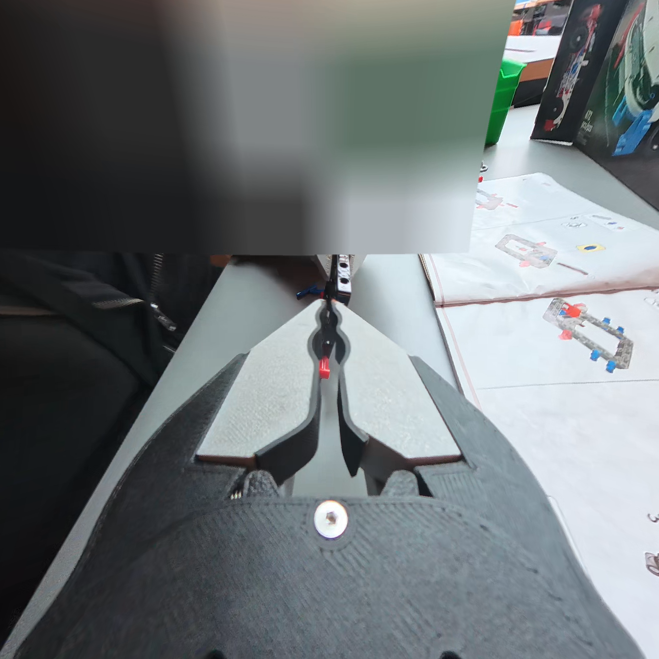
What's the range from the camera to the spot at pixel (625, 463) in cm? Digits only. 14.5
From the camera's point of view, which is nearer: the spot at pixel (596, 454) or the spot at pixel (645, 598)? spot at pixel (645, 598)
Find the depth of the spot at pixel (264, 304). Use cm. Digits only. 29.3
